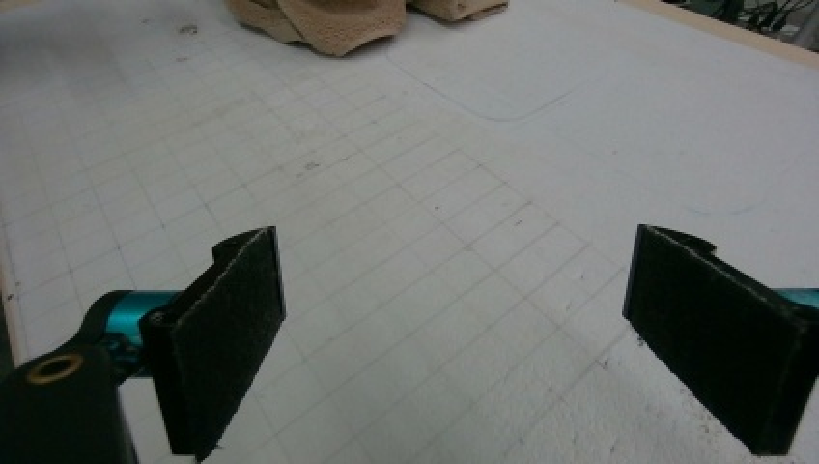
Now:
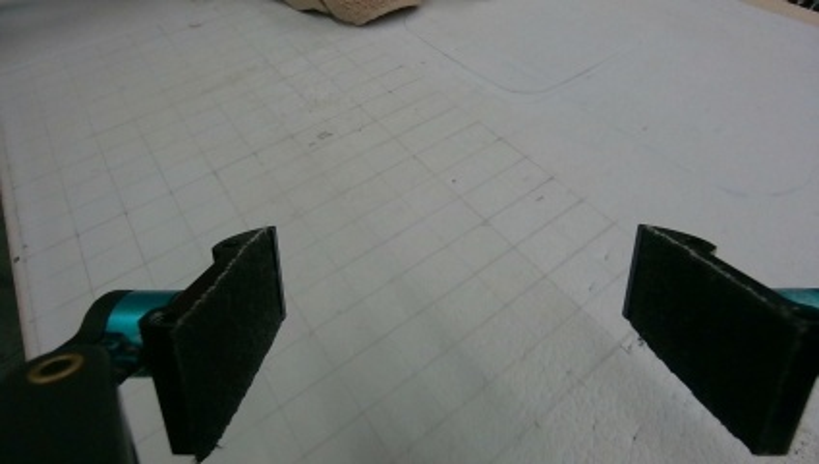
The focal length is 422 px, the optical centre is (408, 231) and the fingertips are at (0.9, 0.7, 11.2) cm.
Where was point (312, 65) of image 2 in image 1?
[297, 97]
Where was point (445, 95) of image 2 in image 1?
[426, 124]
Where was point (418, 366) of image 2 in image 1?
[407, 388]
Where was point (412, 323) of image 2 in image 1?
[400, 347]
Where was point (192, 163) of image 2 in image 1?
[183, 196]
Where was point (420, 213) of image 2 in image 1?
[405, 240]
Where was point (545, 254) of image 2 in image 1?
[525, 276]
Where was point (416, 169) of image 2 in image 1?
[400, 197]
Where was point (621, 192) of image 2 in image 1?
[594, 214]
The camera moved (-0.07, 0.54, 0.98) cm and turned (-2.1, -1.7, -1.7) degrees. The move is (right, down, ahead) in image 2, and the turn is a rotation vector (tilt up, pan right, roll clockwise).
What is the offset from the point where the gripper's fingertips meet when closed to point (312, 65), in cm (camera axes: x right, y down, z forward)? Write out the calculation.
Match in image 1: (297, 97)
Lens distortion: small
Without the rotation = (297, 97) rotated by (2.1, 1.7, 1.7) degrees = (313, 78)
Disparity in y = 78 − 65 = 13 px
Pixels from centre = 78 − 231 = -153 px
Depth = (focal length × move down − pixels from centre × move ahead) ÷ disparity = (422 × 0.54 − (-153) × 0.98) ÷ 13 = (227.88 − (-149.94)) ÷ 13 = 377.82 ÷ 13 = 29.1 cm
Right of the camera = (x − centre x) × depth ÷ focal length = (312 − 408) × 29.1 ÷ 422 = -6.6 cm
Down from the camera = (y − centre y) × depth ÷ focal length = (65 − 231) × 29.1 ÷ 422 = -11.4 cm
Offset = (right, down, depth) − fingertips = (-6.6, -11.4, 29.1) − (0.9, 0.7, 11.2) = (-7.5, -12.1, 17.9) cm
Between the fingers? no
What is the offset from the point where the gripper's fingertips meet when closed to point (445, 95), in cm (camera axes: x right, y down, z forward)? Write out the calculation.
Match in image 1: (426, 124)
Lens distortion: small
Without the rotation = (426, 124) rotated by (2.1, 1.7, 1.7) degrees = (442, 108)
Disparity in y = 108 − 95 = 13 px
Pixels from centre = 108 − 231 = -123 px
Depth = (focal length × move down − pixels from centre × move ahead) ÷ disparity = (422 × 0.54 − (-123) × 0.98) ÷ 13 = (227.88 − (-120.54)) ÷ 13 = 348.42 ÷ 13 = 26.8 cm
Right of the camera = (x − centre x) × depth ÷ focal length = (445 − 408) × 26.8 ÷ 422 = 2.3 cm
Down from the camera = (y − centre y) × depth ÷ focal length = (95 − 231) × 26.8 ÷ 422 = -8.6 cm
Offset = (right, down, depth) − fingertips = (2.3, -8.6, 26.8) − (0.9, 0.7, 11.2) = (1.4, -9.3, 15.6) cm
Between the fingers? no
